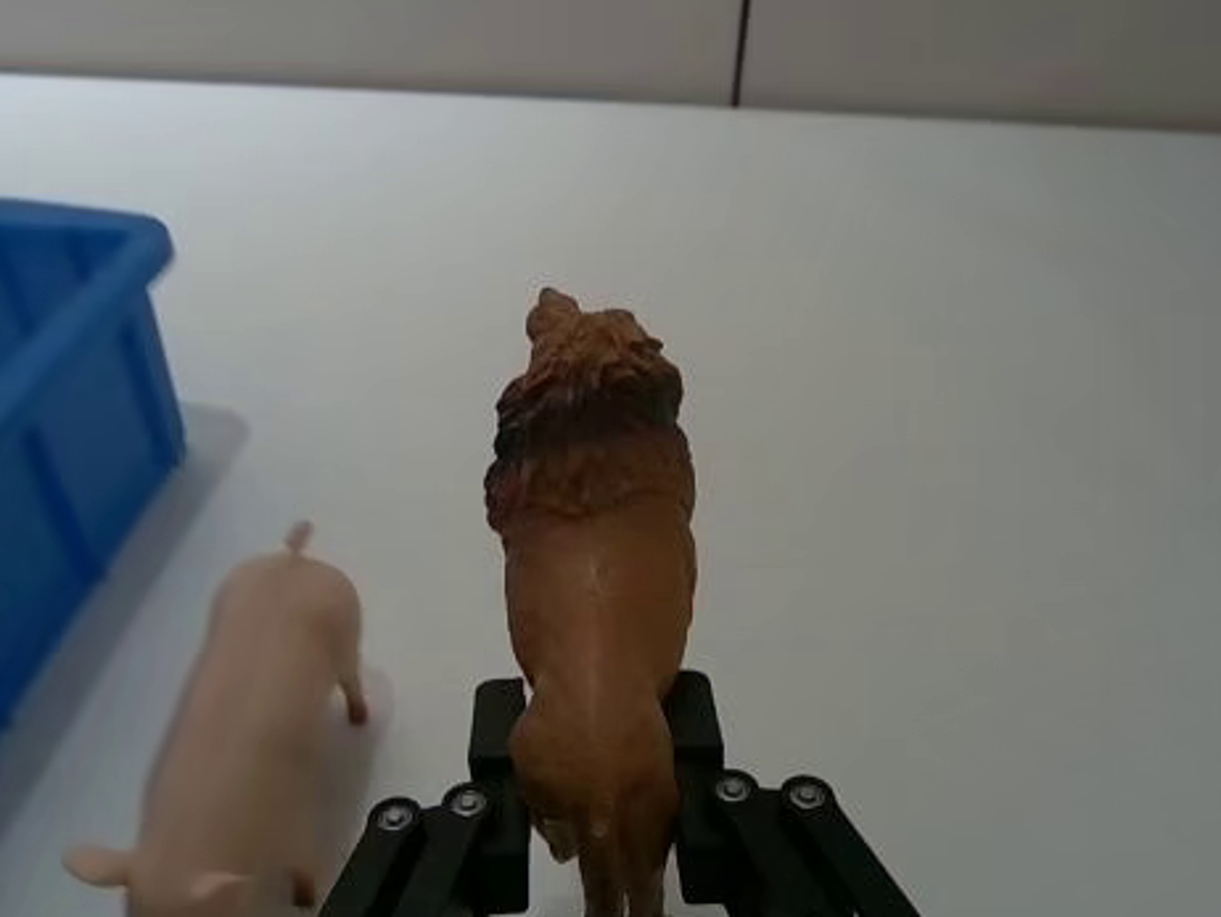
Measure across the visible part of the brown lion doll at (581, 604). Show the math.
Actual size: about 2.7 cm
Endpoints: (508, 607), (690, 602)
Apparent size = sqrt((690 - 508)^2 + (607 - 602)^2) = 182 px
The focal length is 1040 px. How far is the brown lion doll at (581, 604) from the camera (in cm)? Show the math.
Depth = focal length * actual size / apparent size = 1040 * 2.7 / 182 = 15.4 cm
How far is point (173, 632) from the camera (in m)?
0.265
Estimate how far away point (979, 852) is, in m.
0.223
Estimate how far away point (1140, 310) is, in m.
0.386
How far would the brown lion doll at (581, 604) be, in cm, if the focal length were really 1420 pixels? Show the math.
Depth = focal length * actual size / apparent size = 1420 * 2.7 / 182 = 21.1 cm
